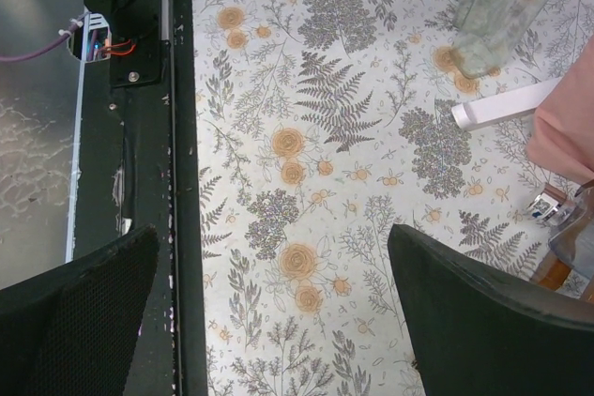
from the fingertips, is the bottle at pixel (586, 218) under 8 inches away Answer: No
